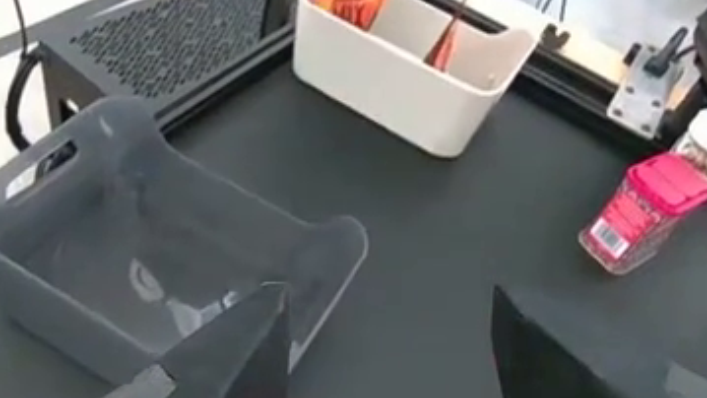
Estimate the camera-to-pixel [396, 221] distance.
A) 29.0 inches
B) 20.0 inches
B) 20.0 inches
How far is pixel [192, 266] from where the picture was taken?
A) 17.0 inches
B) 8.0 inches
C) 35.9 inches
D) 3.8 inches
A) 17.0 inches
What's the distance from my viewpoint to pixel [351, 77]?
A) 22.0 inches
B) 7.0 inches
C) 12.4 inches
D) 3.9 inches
A) 22.0 inches
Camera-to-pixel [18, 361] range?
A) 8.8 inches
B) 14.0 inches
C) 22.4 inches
B) 14.0 inches
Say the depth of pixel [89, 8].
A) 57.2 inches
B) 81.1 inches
B) 81.1 inches
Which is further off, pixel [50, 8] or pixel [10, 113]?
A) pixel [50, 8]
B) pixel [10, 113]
A) pixel [50, 8]
